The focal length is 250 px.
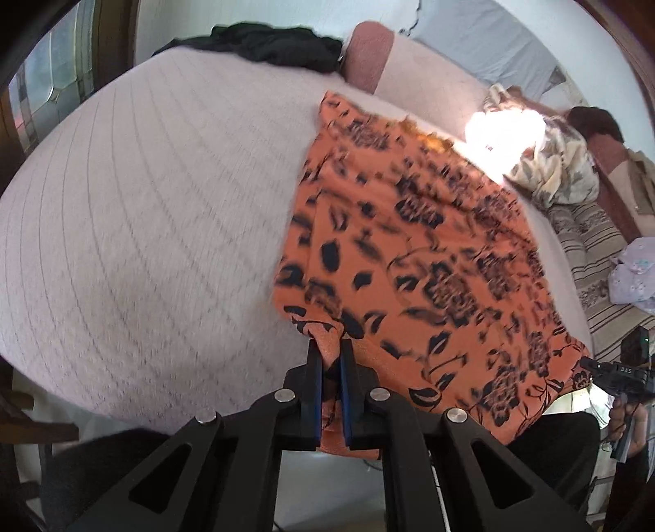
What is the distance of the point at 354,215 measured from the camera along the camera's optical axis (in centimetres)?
23.6

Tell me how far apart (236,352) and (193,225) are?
0.357 feet

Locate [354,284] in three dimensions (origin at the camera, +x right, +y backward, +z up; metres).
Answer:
(0.022, -0.200, -0.003)

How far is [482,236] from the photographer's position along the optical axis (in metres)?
0.326

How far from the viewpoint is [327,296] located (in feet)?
0.611

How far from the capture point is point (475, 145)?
0.612 meters

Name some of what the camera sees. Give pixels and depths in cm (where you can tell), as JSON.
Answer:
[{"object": "cream flowered blanket", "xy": [549, 163]}, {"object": "orange cloth", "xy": [413, 245], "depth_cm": 24.9}, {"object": "pink pillow", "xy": [368, 54]}, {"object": "black garment", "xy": [269, 46]}, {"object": "pale bed cover", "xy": [142, 224], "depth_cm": 16.6}]

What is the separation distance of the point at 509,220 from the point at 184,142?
0.538 meters

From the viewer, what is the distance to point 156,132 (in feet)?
0.721

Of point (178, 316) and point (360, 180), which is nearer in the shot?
point (178, 316)

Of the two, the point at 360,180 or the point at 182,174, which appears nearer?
the point at 182,174

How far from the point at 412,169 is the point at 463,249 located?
0.129 meters

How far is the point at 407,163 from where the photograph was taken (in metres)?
0.308

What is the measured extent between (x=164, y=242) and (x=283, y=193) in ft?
0.391

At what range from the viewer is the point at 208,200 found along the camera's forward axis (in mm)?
198

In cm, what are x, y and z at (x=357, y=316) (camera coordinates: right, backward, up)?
(2.3, -18.9, -2.7)

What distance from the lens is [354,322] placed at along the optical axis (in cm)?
18.6
